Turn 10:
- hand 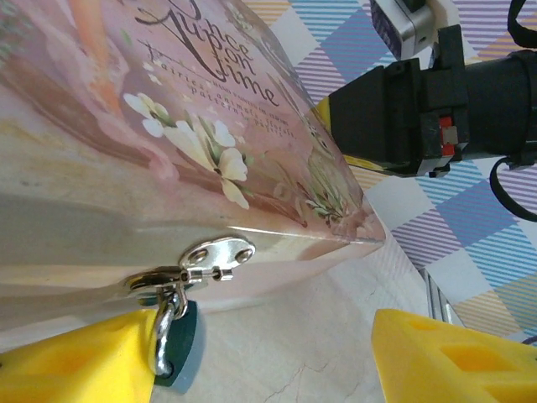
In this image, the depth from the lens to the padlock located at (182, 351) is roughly 0.082 metres.
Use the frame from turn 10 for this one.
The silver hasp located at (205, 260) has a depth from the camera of 0.075 metres.
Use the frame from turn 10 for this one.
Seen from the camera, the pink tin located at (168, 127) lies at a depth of 0.073 metres.
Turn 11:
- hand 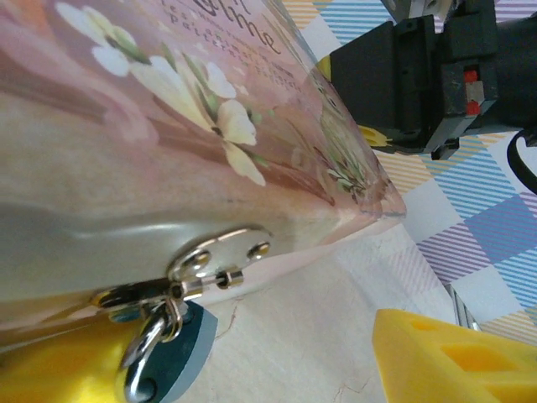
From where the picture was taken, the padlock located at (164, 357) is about 0.079 metres away.
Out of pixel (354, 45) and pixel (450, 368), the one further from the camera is pixel (354, 45).
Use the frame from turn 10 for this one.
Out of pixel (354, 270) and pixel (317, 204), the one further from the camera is pixel (354, 270).
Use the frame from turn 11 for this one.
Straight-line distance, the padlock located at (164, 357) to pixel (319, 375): 0.126 metres.
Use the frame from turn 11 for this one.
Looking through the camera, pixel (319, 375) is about 0.178 metres away.
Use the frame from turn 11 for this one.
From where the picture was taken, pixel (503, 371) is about 0.061 metres away.
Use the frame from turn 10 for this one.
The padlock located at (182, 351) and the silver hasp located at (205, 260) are 0.026 metres apart.
